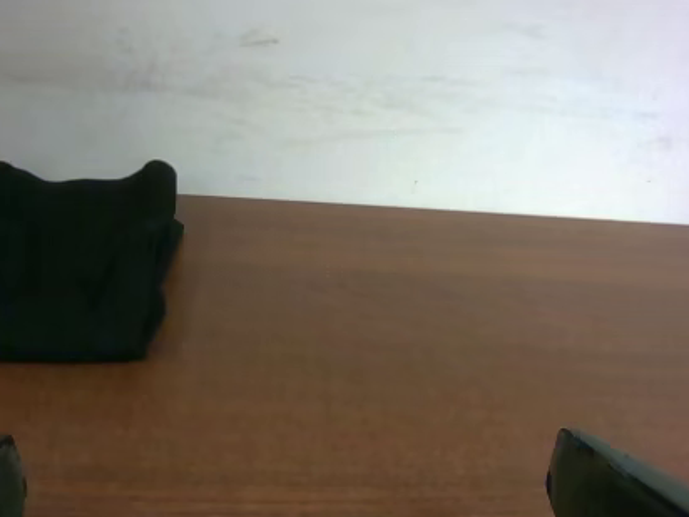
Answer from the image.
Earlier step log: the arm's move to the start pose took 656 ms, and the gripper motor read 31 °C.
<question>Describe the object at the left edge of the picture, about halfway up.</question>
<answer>It is a black, soft-looking item that appears to be folded fabric.</answer>
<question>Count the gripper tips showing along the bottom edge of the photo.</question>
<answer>Two gripper tips are showing, one in each bottom corner.</answer>
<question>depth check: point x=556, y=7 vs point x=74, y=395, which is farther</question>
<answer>point x=556, y=7</answer>
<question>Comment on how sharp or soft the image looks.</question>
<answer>The image looks somewhat soft, with little fine detail.</answer>
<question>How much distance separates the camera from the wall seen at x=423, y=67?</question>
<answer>22.4 inches</answer>
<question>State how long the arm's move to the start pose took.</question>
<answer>The move to the start pose took 656 ms.</answer>
